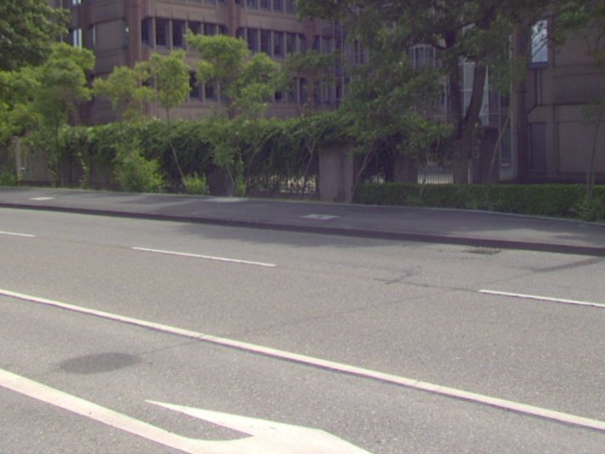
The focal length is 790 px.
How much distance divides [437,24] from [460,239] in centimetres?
660

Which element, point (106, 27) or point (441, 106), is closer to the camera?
point (441, 106)

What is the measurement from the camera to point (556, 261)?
34.3 feet

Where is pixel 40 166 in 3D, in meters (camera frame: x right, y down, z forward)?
(-11.33, -2.58, 34.01)

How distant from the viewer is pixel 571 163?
26760 mm

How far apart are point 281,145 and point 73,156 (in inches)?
421

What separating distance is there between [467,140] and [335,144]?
349cm

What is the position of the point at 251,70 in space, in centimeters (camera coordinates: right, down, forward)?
(-139, -414, 2121)

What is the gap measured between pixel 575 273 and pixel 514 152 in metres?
19.2

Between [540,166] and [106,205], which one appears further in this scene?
[540,166]

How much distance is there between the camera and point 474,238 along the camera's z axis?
12.2 meters

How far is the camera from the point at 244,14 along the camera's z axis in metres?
49.9

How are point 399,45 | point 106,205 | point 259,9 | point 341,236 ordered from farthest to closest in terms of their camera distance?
1. point 259,9
2. point 106,205
3. point 399,45
4. point 341,236

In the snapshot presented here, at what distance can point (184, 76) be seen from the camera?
75.8ft

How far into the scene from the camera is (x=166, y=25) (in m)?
45.8

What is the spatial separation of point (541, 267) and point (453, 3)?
668cm

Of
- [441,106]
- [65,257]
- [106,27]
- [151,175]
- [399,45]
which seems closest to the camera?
[65,257]

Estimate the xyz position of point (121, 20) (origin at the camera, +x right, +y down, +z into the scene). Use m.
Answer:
(-10.50, -11.65, 44.69)

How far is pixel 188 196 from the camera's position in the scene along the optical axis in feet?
75.4

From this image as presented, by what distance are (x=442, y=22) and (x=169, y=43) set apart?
31.5m

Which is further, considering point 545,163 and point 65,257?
point 545,163

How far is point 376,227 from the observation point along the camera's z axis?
13916mm

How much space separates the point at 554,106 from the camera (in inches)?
1057
